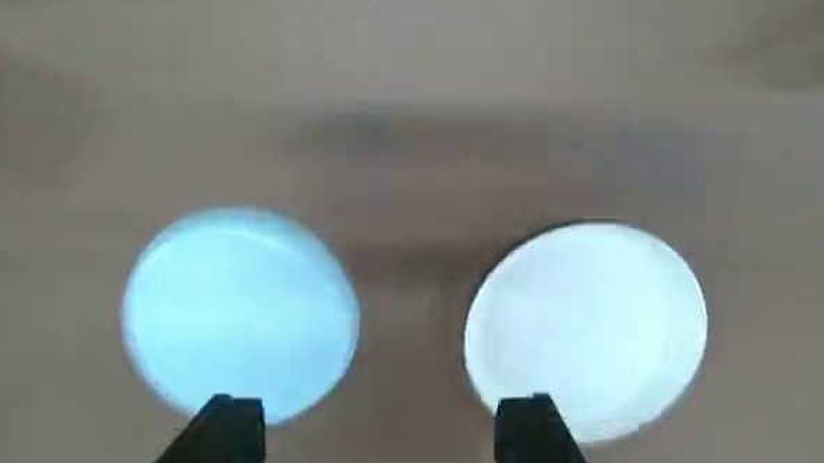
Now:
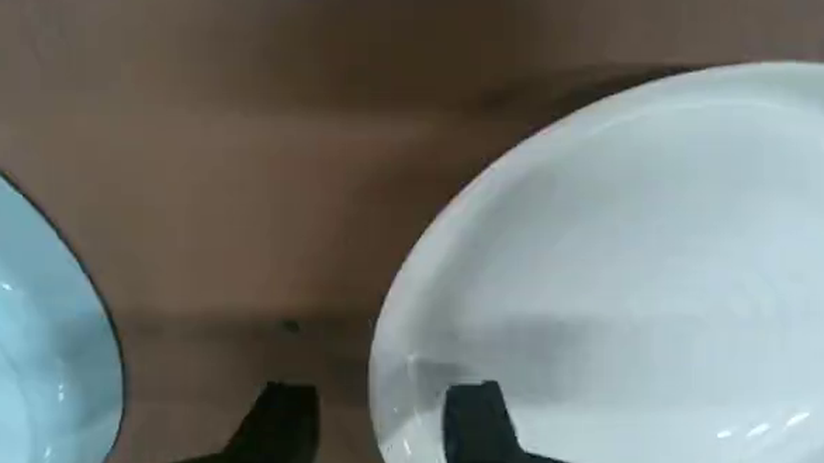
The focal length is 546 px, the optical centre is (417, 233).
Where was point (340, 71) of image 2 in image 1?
[462, 222]
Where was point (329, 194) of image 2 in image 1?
[454, 265]
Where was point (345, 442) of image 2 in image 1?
[450, 375]
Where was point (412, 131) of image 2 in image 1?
[485, 243]
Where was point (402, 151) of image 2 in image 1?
[481, 249]
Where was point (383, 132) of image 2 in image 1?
[475, 243]
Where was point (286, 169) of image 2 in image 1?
[439, 256]
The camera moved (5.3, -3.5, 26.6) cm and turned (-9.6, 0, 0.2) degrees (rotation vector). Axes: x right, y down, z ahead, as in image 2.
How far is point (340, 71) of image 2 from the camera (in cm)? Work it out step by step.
Match in image 1: (462, 222)
Lens distortion: small
With the camera's turn undone = (462, 222) rotated by (9.6, 0, -0.2) degrees = (463, 129)
Parallax in x = 463 - 340 = 123 px
Pixels from centre = 463 - 417 = 46 px
Depth = (focal length * move right - pixels from centre * move ahead) / parallax = (546 * 5.3 - 46 * 26.6) / 123 = (2893.8 - 1223.6) / 123 = 1670.2 / 123 = 13.6 cm
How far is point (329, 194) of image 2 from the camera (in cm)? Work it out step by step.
Match in image 1: (454, 265)
Lens distortion: small
With the camera's turn undone = (454, 265) rotated by (9.6, 0, -0.2) degrees = (454, 173)
Parallax in x = 454 - 329 = 125 px
Pixels from centre = 454 - 417 = 37 px
Depth = (focal length * move right - pixels from centre * move ahead) / parallax = (546 * 5.3 - 37 * 26.6) / 125 = (2893.8 - 984.2) / 125 = 1909.6 / 125 = 15.3 cm
